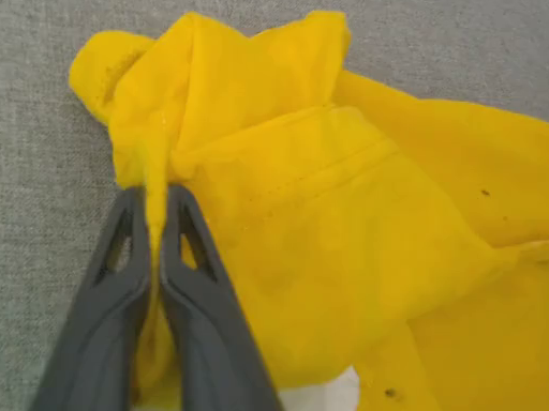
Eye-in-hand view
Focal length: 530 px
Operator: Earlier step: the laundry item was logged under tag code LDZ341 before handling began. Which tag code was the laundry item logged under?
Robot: Tag code LDZ341
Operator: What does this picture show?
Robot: It shows a dark two-fingered gripper holding a fold of crumpled yellow cloth over a grey textured surface.
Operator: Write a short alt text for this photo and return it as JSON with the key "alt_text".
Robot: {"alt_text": "Dark gripper jaws pinching a fold of bright yellow fabric on a grey surface"}
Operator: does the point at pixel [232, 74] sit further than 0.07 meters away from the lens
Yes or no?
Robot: Yes.
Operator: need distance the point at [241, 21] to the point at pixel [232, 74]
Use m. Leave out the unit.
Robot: 0.071
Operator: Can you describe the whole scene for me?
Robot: A bunched-up piece of bright yellow fabric, possibly a garment, lies on a grey textured surface. Two dark gripper fingers reach in from the bottom left with a fold of the cloth between them. A small white patch shows at the bottom edge, next to the yellow fabric.
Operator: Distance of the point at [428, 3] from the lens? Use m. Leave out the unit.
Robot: 0.275
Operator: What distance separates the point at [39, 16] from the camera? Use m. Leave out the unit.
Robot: 0.156
